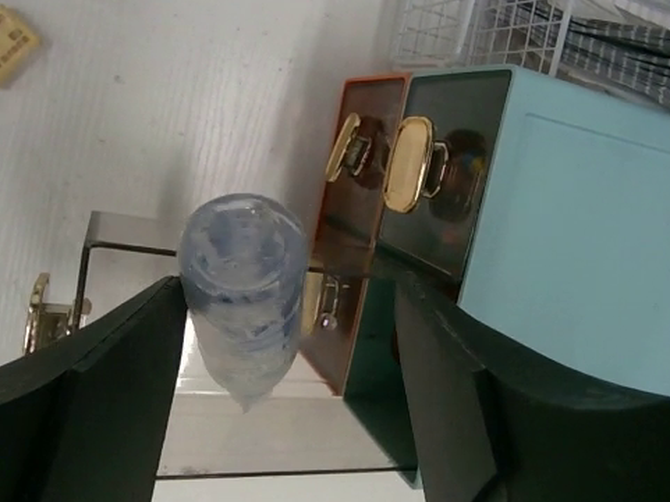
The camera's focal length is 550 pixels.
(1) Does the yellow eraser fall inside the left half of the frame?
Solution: yes
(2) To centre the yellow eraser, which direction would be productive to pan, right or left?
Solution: left
